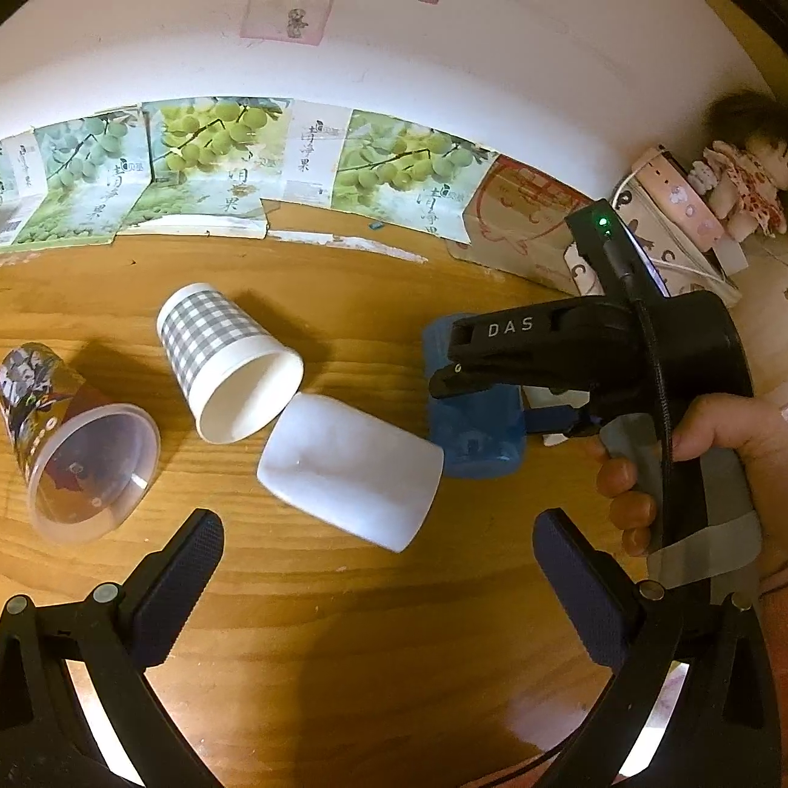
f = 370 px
Would the white cup at pixel (338, 464) make it through a 2 cm-wide passage? Return JSON. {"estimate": false}
I'd like the real length of the white cup at pixel (338, 464), please. In centimeters, please. Return JSON. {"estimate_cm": 8.8}
Tell me the distance from the camera to the grey checked paper cup at pixel (237, 376). In centimeters, please. Return JSON. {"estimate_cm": 18.3}
